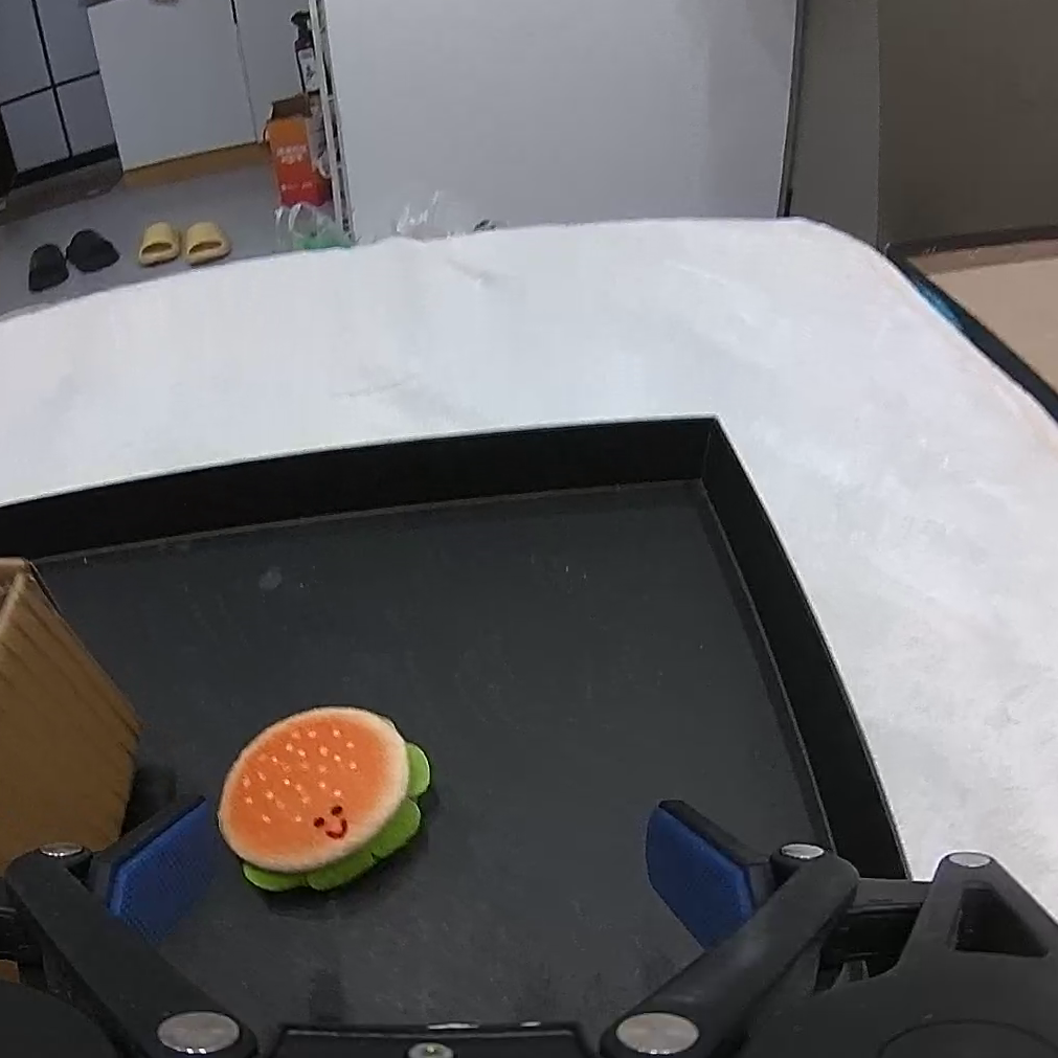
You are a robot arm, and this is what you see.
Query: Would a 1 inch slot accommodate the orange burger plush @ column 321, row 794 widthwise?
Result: No
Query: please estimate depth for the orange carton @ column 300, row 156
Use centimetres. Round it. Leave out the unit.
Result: 177
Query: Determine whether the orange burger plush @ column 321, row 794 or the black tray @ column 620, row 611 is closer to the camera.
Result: orange burger plush
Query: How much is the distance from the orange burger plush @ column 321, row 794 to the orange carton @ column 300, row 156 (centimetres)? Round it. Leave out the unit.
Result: 203
